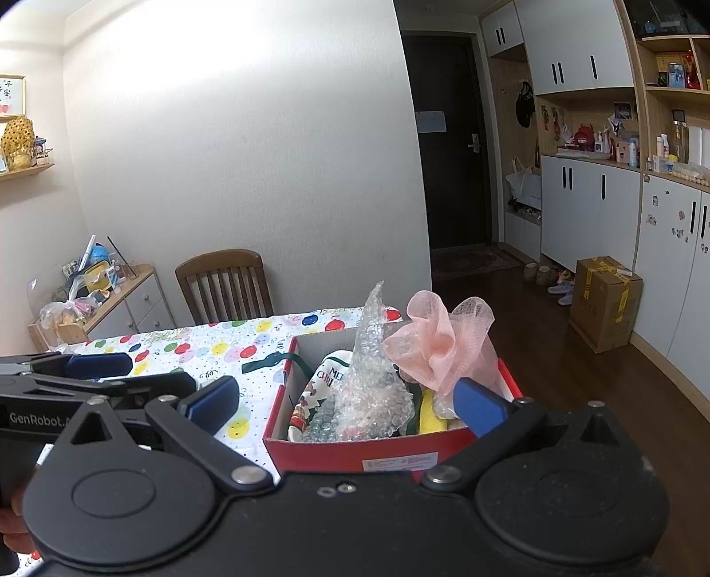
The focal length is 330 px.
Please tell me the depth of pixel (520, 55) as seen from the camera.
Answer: 187 centimetres.
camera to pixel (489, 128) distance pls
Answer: 251 centimetres.
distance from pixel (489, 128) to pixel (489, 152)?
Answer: 23 centimetres.
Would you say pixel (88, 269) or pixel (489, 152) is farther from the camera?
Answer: Pixel (489, 152).
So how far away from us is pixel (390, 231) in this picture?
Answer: 139 centimetres.
